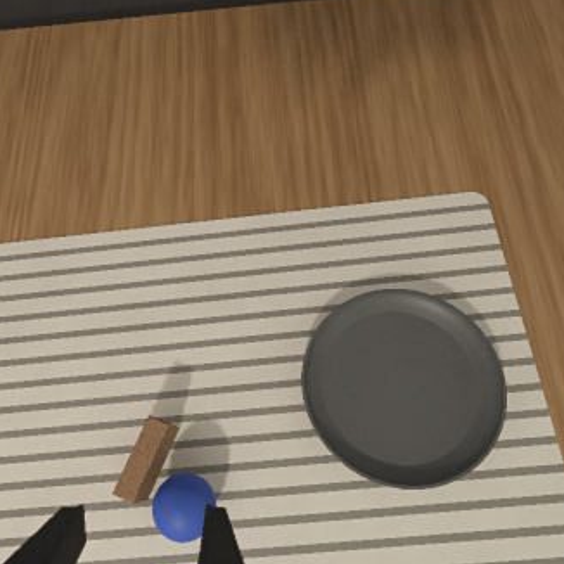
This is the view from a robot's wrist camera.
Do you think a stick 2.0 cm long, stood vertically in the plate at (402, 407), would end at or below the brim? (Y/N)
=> N
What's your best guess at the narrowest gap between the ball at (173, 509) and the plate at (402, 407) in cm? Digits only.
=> 7.5
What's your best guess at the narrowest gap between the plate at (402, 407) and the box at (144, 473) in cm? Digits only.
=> 8.7
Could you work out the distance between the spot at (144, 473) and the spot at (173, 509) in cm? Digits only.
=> 2.9
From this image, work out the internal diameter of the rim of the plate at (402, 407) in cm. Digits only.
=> 12.9
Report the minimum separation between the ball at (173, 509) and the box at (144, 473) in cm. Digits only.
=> 0.8
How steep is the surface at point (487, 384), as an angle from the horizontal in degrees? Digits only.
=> 31
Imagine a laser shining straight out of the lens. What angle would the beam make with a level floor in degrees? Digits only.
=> 69
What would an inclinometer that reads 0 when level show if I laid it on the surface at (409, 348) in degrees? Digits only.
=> 0
